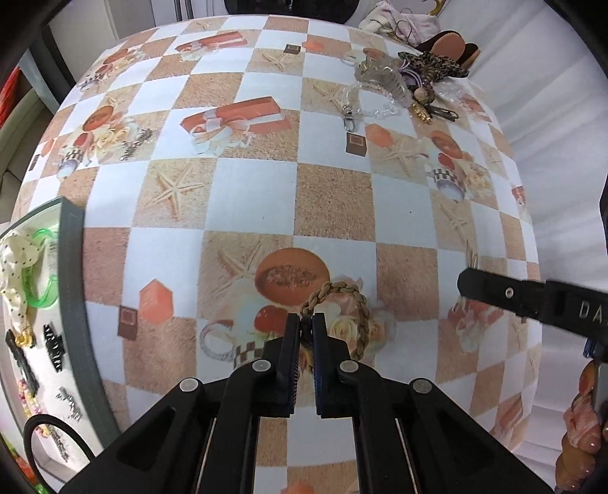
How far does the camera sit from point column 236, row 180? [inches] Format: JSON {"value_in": 6.7}
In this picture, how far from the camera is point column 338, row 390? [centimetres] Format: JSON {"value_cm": 7.2}
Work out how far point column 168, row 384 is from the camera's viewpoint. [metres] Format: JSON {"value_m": 0.134}
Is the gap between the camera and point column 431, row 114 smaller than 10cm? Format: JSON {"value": false}
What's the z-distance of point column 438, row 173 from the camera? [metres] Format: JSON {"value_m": 0.213}
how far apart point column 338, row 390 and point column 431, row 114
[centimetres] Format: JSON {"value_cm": 32.6}
